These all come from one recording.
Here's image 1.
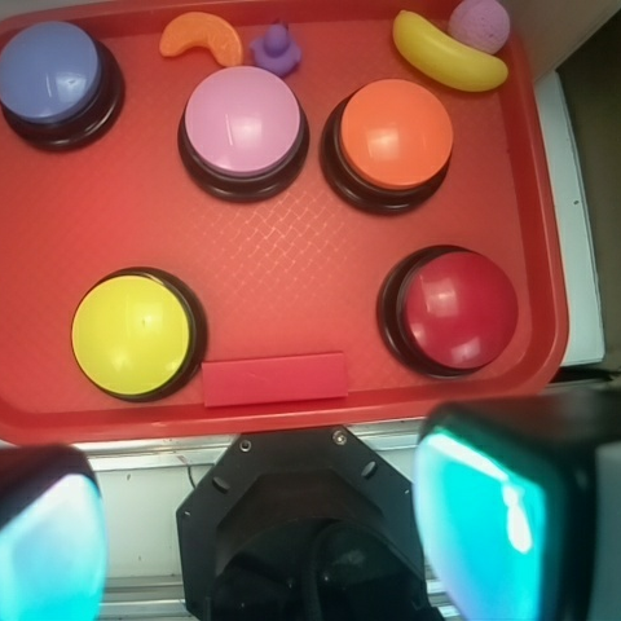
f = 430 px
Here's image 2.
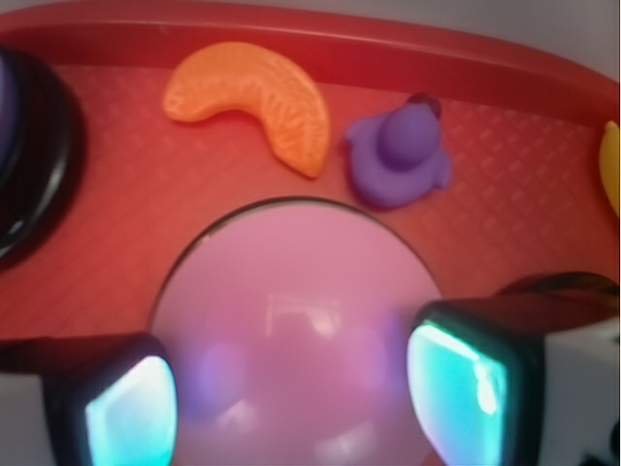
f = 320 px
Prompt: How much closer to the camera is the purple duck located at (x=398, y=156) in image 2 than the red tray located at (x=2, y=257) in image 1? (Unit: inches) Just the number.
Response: 7.4

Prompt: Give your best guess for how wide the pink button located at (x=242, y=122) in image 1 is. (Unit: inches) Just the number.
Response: 2.9

